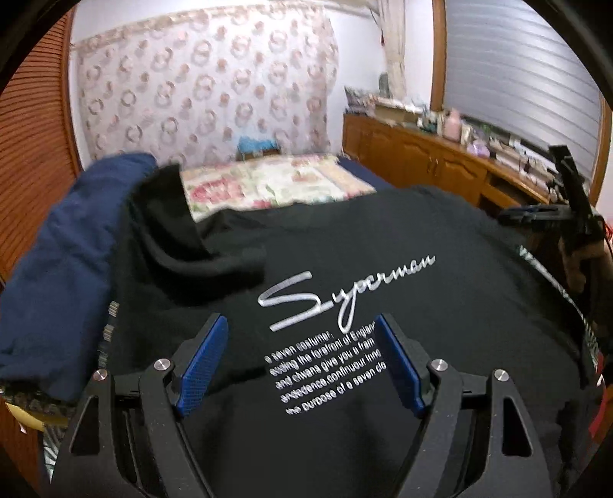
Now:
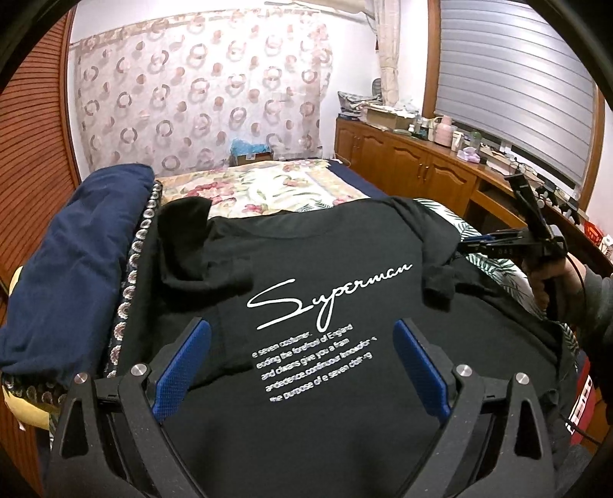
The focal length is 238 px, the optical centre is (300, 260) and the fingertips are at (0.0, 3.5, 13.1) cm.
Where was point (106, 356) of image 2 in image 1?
[95, 361]
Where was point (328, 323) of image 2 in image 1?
[351, 322]
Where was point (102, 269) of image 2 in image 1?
[96, 262]
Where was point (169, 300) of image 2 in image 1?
[172, 297]
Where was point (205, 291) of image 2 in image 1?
[212, 286]
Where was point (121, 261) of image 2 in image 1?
[117, 254]
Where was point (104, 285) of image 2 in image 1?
[97, 280]
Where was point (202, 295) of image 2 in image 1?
[209, 290]
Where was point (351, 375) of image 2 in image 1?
[378, 382]
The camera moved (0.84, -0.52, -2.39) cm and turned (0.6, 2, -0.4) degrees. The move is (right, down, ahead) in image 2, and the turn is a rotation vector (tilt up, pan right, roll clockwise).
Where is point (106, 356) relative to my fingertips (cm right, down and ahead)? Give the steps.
In image 1: (95, 361)
Lens distortion: too large to triangulate
Estimated depth: about 11.2 cm
Right of the camera: about -13.3 cm
Down from the camera: about 6.6 cm
From the fingertips = (right, down, depth) - fingertips = (-13.3, 6.6, 11.2) - (0.0, 3.5, 13.1) = (-13.3, 3.1, -1.9) cm
Between the fingers? no
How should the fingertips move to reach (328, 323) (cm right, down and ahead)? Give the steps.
In image 1: (351, 322)
Lens distortion: too large to triangulate
Estimated depth: about 21.0 cm
Right of the camera: about 2.6 cm
Down from the camera: about 5.7 cm
From the fingertips = (right, down, depth) - fingertips = (2.6, 5.7, 21.0) - (0.0, 3.5, 13.1) = (2.6, 2.2, 7.9) cm
Between the fingers? no
